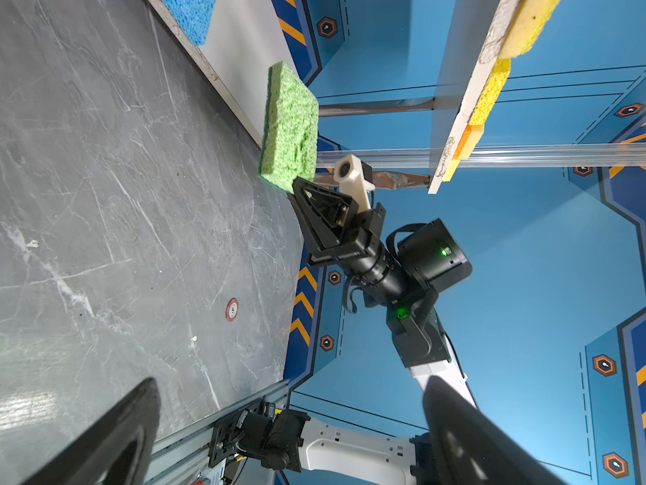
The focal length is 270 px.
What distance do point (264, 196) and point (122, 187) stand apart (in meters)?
0.338

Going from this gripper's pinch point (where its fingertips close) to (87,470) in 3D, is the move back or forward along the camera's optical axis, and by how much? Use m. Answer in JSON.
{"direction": "back", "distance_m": 0.038}

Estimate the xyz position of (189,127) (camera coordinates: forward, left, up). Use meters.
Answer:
(0.352, 0.183, 0.147)

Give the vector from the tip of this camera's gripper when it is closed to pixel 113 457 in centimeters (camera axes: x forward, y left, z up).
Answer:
(-2.9, 4.2, -0.3)

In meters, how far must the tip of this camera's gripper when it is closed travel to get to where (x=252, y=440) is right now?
0.534

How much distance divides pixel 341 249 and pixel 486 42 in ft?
0.686

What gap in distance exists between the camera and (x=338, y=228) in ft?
0.998

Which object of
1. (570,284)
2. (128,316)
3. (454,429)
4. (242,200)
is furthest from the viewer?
(570,284)

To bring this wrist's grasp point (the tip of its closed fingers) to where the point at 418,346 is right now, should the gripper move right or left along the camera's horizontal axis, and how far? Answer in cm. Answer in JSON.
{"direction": "right", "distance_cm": 12.4}

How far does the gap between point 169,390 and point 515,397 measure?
32.16 inches

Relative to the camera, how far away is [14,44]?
17.3cm

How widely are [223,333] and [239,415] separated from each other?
7.53 inches

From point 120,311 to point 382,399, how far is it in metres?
0.744

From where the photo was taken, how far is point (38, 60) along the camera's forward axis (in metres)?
0.187

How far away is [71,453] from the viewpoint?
57mm

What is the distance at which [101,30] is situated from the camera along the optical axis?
0.230 m

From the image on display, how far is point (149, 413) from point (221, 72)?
0.336 m

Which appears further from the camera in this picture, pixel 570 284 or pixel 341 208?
pixel 570 284

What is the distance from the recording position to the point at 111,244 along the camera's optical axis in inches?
10.16

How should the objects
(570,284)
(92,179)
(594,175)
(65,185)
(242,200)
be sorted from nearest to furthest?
(65,185) → (92,179) → (242,200) → (570,284) → (594,175)

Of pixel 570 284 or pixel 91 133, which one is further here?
pixel 570 284

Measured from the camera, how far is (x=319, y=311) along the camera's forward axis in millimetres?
906

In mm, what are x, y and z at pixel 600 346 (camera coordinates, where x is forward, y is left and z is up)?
(751, -670, -237)

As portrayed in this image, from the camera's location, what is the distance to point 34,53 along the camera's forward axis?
18.5cm

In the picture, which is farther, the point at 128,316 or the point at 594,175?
the point at 594,175

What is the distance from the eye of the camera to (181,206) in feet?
1.149

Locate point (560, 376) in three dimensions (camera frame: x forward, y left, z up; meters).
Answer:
(0.750, -0.579, -0.308)
